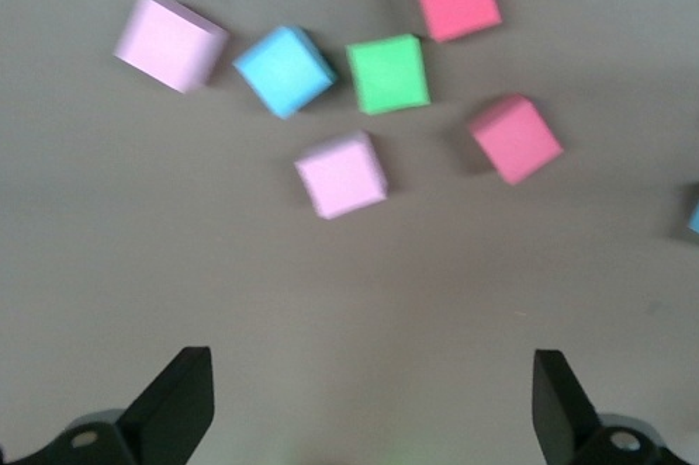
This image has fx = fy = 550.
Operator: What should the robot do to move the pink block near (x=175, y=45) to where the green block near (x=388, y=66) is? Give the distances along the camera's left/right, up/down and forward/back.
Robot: right 7.6 inches, down 0.7 inches and forward 0.3 inches
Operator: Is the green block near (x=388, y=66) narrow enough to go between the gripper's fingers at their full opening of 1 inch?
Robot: no
